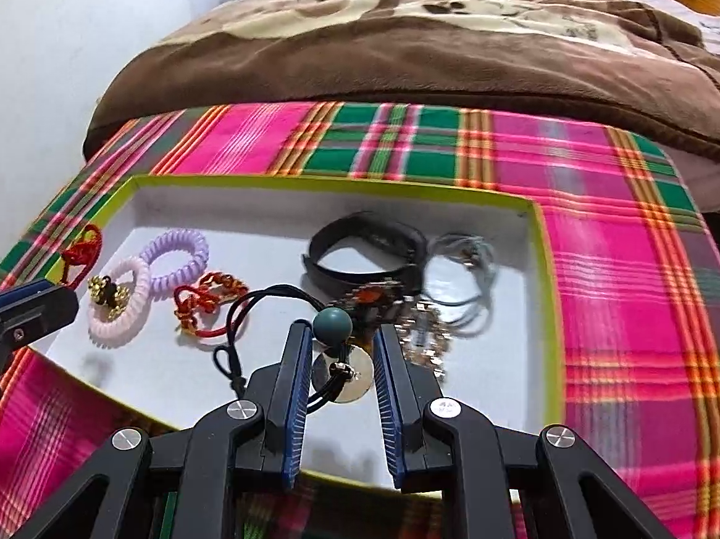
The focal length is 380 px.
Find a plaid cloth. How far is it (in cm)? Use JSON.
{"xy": [614, 263], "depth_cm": 18.6}
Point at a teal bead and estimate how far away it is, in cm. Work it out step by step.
Position in the image: (333, 324)
Endpoints: (318, 312), (346, 340)
Size in pixels = sqrt((346 - 318)^2 + (340 - 312)^2) = 40 px
Physical size: about 1.3 cm
Distance = focal length * physical size / size in pixels = 380 * 1.3 / 40 = 12.3 cm
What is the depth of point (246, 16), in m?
0.847
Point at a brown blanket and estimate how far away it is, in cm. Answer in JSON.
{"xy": [573, 51], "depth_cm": 59.8}
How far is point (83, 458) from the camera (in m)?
0.140
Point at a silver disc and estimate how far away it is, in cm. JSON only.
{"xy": [360, 360], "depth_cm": 12.5}
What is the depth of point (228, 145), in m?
0.335
